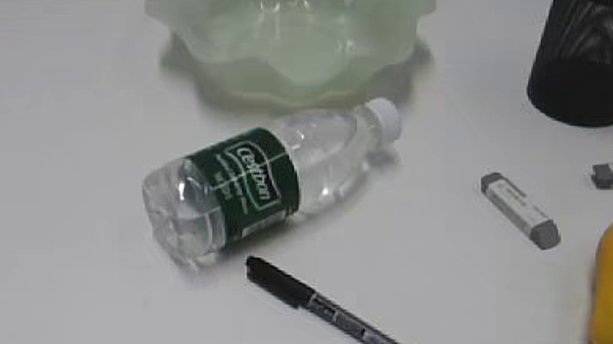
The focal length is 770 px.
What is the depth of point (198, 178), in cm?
44.0
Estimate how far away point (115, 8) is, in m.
0.66
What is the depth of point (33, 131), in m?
0.55
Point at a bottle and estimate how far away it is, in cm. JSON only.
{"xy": [239, 186], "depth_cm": 44.4}
